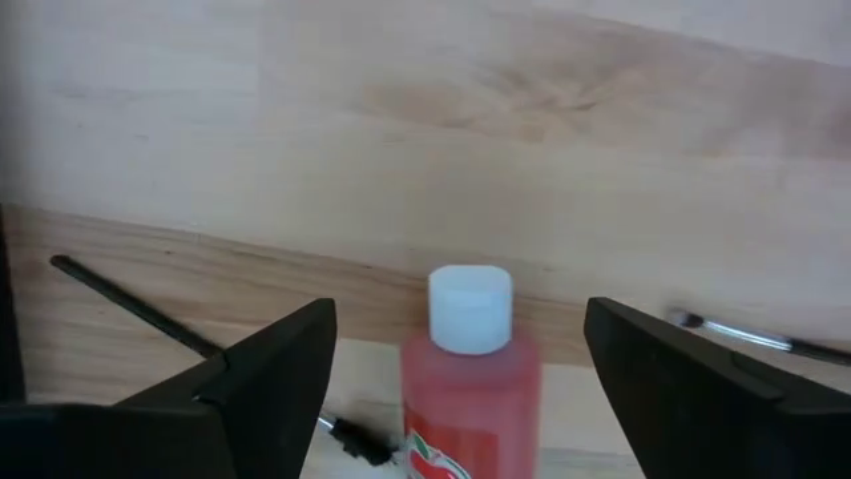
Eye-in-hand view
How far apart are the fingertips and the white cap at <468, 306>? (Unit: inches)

roughly 1.0 inches

